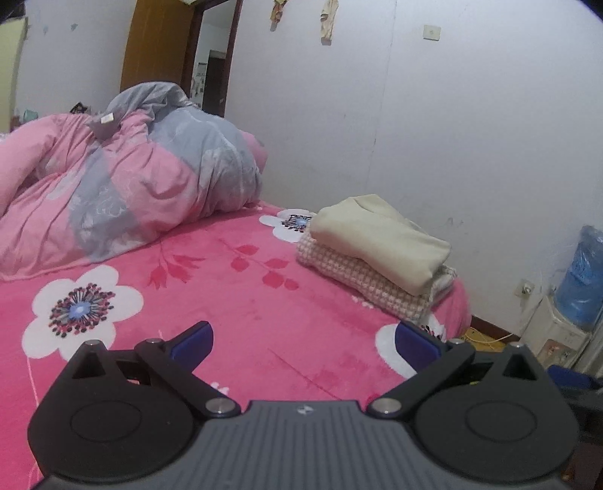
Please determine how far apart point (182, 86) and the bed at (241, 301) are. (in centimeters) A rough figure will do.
270 centimeters

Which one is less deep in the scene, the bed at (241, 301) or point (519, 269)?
The bed at (241, 301)

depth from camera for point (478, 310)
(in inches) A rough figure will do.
49 inches

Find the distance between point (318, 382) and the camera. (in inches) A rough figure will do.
13 inches

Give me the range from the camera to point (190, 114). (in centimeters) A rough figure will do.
74 centimeters

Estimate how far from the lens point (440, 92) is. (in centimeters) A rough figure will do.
106 centimeters

